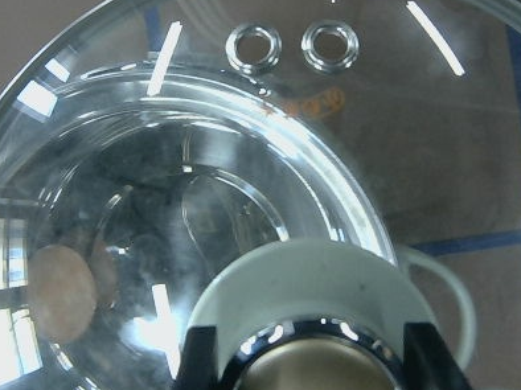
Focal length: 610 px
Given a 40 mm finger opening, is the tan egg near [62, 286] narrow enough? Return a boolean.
True

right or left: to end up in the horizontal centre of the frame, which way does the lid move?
Left

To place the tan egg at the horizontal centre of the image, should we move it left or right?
Right

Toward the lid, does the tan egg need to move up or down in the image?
Up

